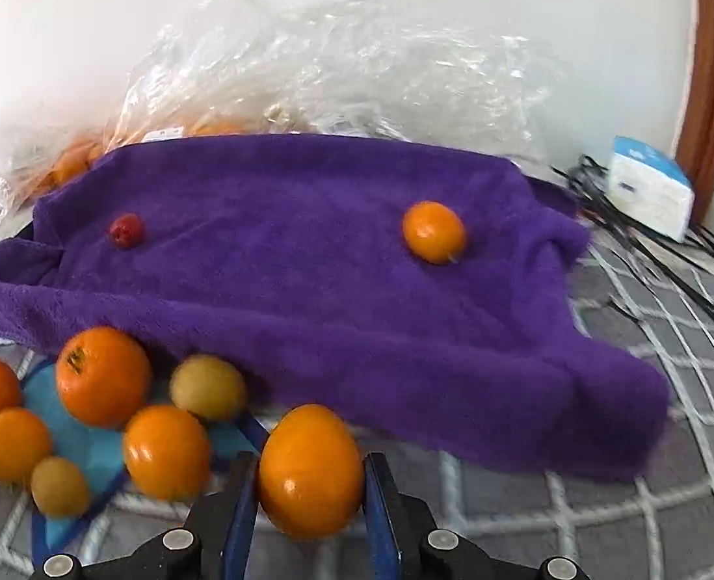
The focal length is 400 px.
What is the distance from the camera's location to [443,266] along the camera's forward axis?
0.681 ft

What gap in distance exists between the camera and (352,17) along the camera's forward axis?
336mm

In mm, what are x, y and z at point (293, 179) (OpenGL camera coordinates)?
(-46, 85, -294)

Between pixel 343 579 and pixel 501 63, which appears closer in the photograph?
pixel 343 579

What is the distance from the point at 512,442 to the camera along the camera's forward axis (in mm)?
125

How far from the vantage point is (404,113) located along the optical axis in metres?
0.33

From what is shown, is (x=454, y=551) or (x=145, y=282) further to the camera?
(x=145, y=282)

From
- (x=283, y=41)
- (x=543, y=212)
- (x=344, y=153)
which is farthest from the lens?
(x=283, y=41)

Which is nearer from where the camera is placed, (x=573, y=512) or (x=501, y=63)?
(x=573, y=512)

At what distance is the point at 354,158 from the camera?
0.943 feet

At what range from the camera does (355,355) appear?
5.12 inches

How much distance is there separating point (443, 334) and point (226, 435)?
0.326ft

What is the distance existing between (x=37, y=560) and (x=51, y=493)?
3.0 centimetres

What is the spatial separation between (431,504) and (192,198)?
0.26 metres

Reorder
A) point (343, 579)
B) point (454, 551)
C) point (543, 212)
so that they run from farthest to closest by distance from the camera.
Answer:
1. point (543, 212)
2. point (343, 579)
3. point (454, 551)

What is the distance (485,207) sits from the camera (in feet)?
0.82

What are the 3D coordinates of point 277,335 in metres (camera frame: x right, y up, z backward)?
(-0.027, -0.015, -0.133)

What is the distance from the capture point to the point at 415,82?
34.0 centimetres

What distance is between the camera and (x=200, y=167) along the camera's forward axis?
30.0 cm

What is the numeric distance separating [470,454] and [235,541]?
0.09 m

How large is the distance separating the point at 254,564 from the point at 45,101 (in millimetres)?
587

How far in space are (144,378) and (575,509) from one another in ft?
0.56

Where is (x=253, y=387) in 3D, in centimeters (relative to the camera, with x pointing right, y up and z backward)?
(-3.9, -3.7, -14.5)
